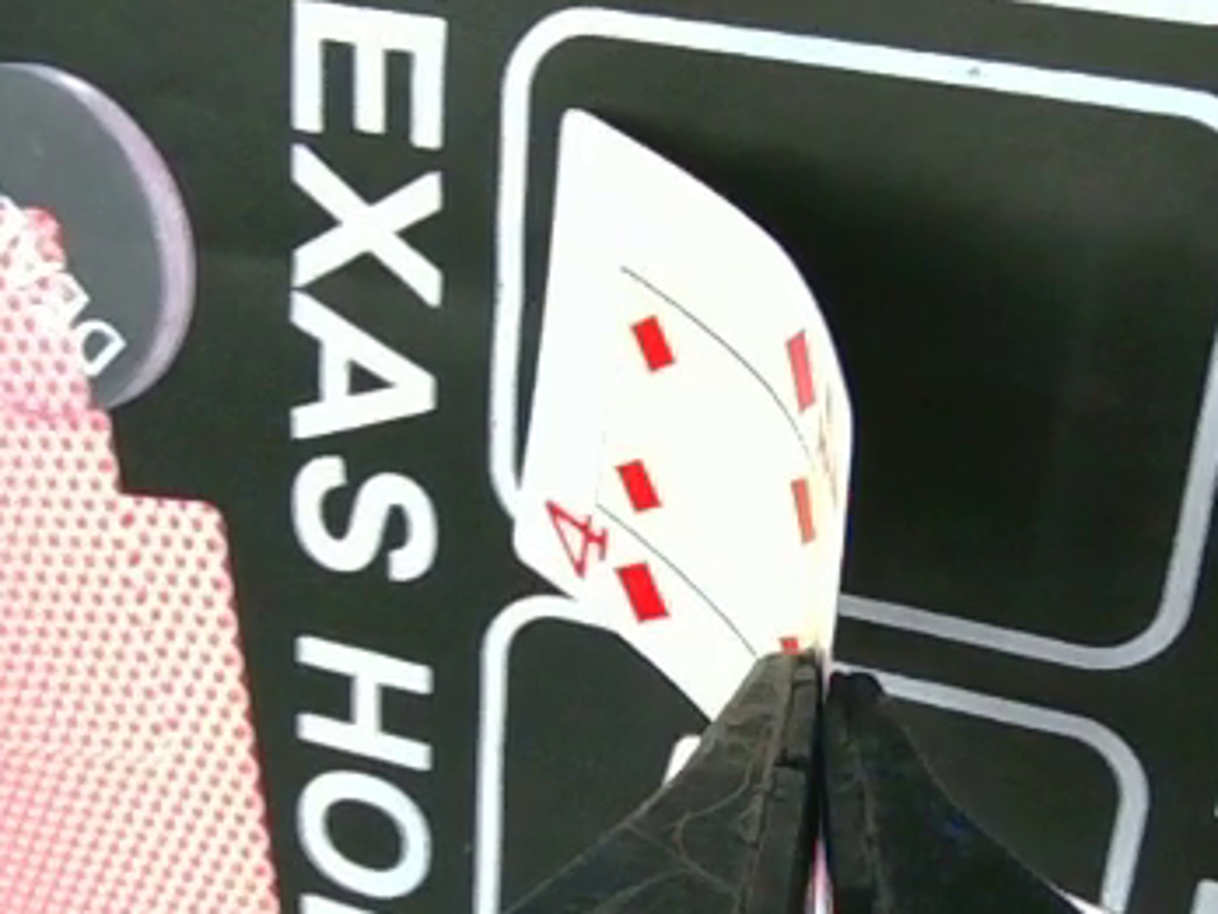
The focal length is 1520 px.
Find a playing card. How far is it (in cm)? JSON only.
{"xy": [673, 467], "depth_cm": 18.3}
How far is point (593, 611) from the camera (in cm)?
20.7
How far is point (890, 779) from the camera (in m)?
0.109
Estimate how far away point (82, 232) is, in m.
0.212
